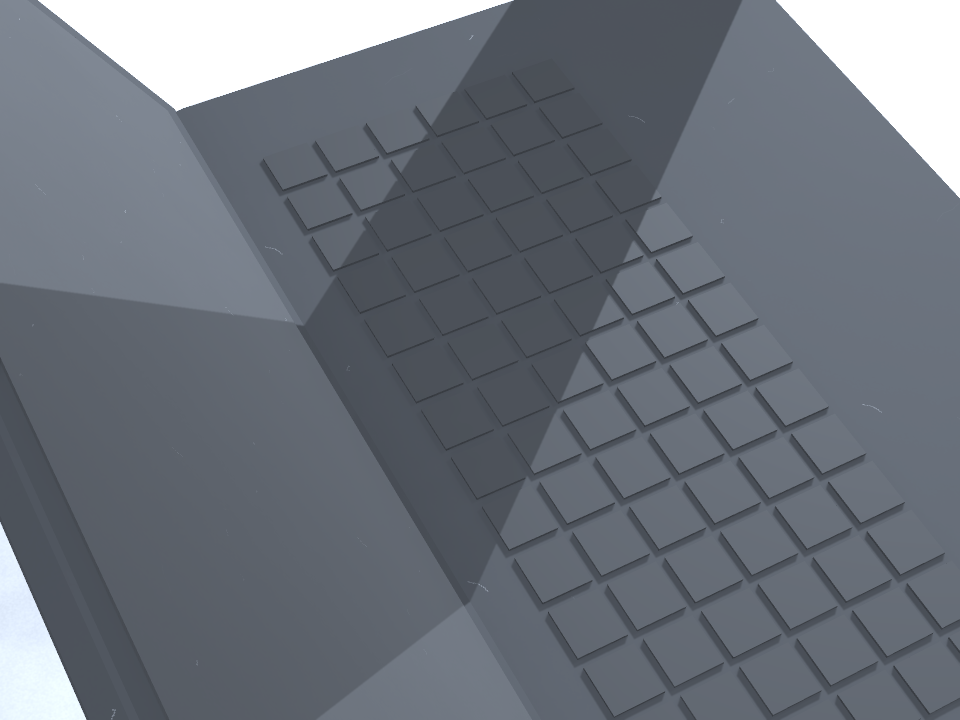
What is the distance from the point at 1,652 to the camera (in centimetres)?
46.3

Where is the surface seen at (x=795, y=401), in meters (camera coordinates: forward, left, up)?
(0.513, -0.095, -0.013)

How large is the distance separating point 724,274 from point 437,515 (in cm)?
13.0

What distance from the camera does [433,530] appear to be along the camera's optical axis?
480 millimetres

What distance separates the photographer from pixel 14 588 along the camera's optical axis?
0.475 metres

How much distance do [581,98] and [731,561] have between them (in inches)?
7.32

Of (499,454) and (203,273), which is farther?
(499,454)

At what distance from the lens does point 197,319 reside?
0.425 meters

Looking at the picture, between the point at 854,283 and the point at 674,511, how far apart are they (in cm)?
11.0

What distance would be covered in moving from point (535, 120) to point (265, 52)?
0.346ft

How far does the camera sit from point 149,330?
386mm

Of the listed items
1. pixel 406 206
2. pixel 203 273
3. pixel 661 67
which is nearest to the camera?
pixel 203 273

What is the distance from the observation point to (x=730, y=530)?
0.484 meters

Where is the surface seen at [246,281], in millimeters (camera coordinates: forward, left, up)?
(495, 68, 23)

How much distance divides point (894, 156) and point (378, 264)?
18.3 cm

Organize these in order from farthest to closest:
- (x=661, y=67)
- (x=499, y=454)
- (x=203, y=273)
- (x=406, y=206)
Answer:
1. (x=661, y=67)
2. (x=406, y=206)
3. (x=499, y=454)
4. (x=203, y=273)

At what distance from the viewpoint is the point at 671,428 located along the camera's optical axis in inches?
19.86

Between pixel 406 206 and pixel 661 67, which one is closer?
pixel 406 206

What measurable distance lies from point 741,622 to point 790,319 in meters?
0.111

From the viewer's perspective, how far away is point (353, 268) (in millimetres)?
536

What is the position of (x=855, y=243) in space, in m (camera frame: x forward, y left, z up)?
(0.554, -0.123, 0.038)

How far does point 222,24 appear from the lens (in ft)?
2.029

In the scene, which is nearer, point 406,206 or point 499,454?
point 499,454
